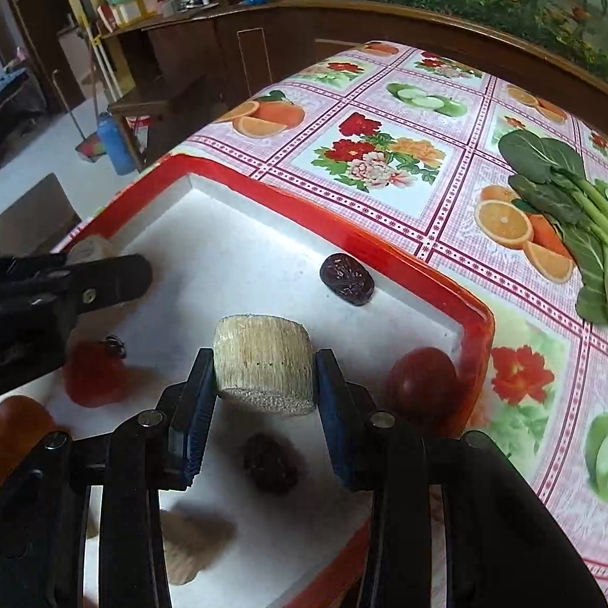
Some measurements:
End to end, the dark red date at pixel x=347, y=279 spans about 2.8 centimeters.
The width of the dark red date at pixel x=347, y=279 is 1.9 centimeters.
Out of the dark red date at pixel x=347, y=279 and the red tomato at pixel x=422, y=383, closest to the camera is the red tomato.
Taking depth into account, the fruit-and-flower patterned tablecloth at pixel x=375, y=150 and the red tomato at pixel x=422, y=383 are 18.0 centimeters apart.
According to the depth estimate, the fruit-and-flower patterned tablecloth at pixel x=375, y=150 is 22.0 centimeters from the camera.
